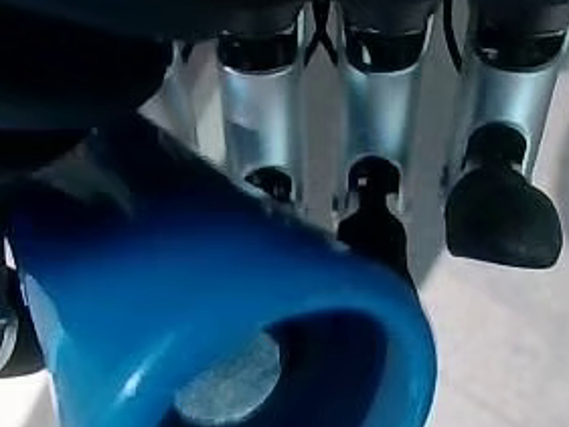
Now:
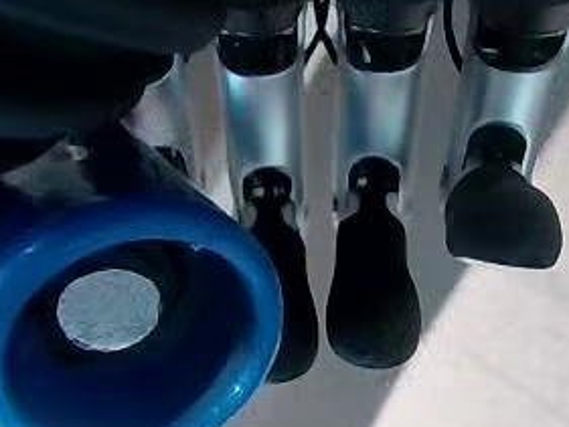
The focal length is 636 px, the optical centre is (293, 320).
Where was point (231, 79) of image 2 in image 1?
on the gripper
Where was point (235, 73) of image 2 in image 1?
on the gripper
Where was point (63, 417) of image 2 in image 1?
on the gripper
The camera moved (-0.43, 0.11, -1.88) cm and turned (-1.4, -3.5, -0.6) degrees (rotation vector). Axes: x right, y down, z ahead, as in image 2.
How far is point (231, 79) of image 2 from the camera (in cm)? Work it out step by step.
In image 1: it moves with the camera, so can't triangulate
Estimated depth ≈ 12.8 cm
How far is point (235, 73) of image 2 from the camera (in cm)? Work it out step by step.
In image 1: it moves with the camera, so can't triangulate
Estimated depth ≈ 12.5 cm
